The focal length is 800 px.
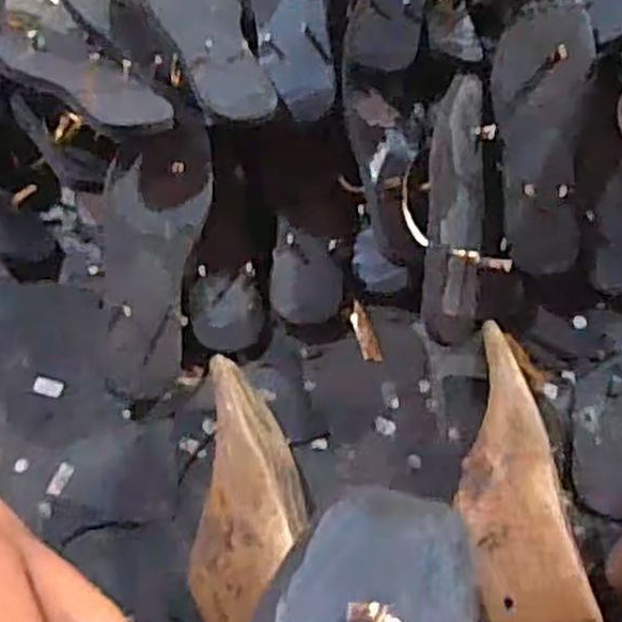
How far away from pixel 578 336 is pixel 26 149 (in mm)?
549

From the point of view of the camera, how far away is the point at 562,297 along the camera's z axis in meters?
0.72

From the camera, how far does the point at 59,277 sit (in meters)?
0.76

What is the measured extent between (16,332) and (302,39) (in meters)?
0.37

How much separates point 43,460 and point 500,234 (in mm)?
428

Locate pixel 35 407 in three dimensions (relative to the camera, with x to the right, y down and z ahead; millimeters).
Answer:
(-233, 79, 697)

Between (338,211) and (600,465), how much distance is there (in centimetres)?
31.4

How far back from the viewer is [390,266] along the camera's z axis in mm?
719

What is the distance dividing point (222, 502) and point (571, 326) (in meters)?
0.34

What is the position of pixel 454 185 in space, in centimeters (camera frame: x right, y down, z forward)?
(12.2, -10.8, 67.4)

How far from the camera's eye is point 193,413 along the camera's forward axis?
684 millimetres

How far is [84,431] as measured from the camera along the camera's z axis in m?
0.70

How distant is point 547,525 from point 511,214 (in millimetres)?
258

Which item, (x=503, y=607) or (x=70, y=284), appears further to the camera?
(x=70, y=284)

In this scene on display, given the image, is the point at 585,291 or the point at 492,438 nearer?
the point at 492,438

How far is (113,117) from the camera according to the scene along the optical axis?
65.2cm

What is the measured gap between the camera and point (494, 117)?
27.37 inches

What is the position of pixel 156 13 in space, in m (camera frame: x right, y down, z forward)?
(-0.141, -0.272, 0.701)

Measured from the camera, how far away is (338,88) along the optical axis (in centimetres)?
71.3

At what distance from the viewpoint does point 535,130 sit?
68.4cm
